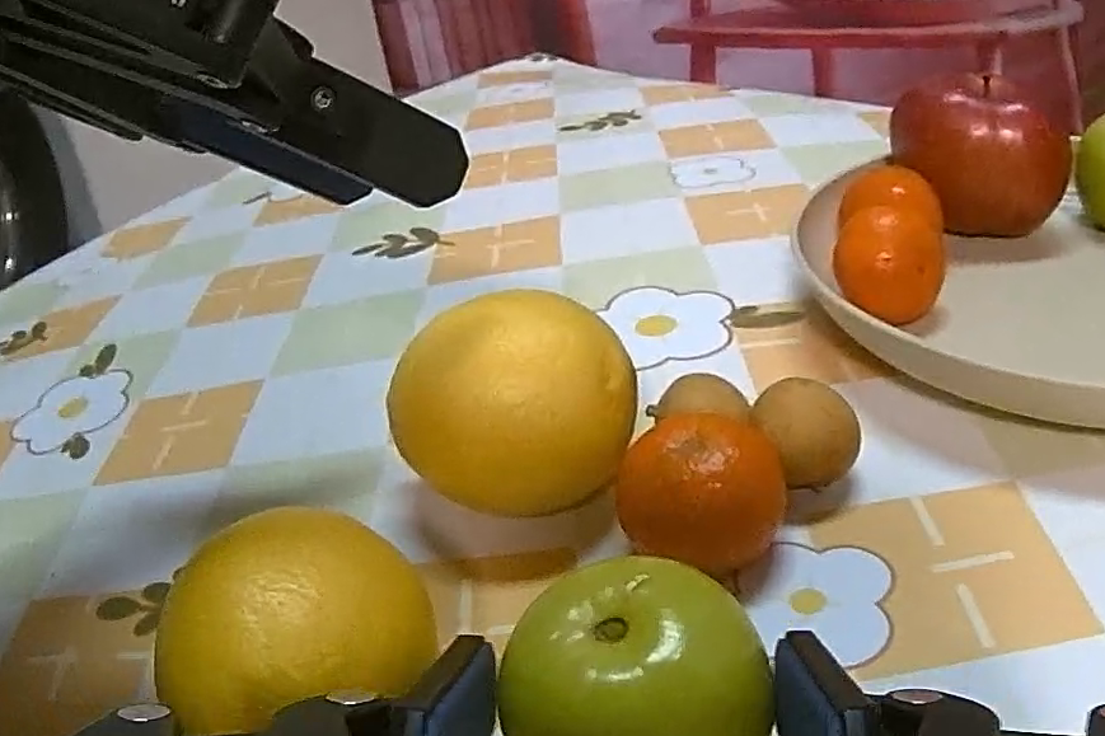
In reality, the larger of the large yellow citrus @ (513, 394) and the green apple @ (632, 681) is the large yellow citrus.
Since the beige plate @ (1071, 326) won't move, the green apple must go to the right in the image to meet it.
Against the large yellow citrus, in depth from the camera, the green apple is closer.
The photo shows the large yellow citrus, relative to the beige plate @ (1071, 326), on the left.
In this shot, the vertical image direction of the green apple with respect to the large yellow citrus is down.
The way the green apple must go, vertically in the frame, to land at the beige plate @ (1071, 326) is up.
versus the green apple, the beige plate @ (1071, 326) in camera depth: farther
